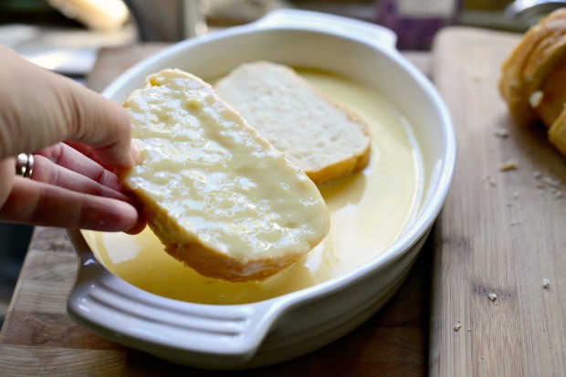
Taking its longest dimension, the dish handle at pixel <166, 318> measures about 10.2cm.
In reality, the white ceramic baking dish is 20.0cm wide.
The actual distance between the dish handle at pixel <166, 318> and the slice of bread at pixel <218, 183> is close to 8.7cm.
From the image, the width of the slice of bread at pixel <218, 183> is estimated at 8.2cm.
